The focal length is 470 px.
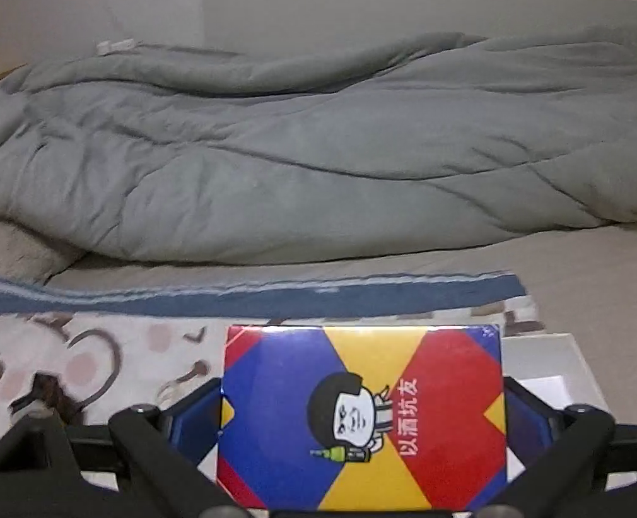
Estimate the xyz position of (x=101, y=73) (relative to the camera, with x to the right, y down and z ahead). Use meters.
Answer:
(-0.442, -0.369, 0.824)

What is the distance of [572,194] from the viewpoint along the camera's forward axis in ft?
2.00

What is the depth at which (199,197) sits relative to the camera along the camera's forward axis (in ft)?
2.18

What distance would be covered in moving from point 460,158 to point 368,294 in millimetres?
242

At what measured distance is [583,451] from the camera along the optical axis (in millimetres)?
67

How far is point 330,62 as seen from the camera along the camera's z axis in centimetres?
87.2

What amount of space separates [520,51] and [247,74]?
539mm

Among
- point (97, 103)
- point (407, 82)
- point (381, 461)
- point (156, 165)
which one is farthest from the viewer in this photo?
point (407, 82)

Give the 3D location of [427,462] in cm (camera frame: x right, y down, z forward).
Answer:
(2.7, 5.2, 11.0)

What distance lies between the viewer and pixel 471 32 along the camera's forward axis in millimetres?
975

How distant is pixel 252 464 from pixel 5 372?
51.8 centimetres

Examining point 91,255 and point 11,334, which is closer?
point 11,334

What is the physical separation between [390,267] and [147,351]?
0.32 meters

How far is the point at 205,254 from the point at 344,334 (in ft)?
1.82

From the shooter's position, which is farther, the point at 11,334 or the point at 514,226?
the point at 514,226

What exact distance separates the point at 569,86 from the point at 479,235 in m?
0.40

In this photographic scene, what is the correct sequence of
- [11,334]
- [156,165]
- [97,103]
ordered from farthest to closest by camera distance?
[97,103]
[156,165]
[11,334]

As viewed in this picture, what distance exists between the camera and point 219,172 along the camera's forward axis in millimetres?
684

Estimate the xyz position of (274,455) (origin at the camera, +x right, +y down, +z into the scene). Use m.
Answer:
(-0.013, 0.051, 0.116)

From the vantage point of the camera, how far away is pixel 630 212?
0.60 metres

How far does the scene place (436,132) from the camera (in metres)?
0.65

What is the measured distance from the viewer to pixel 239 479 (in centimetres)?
11.4

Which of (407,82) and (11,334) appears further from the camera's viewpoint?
(407,82)
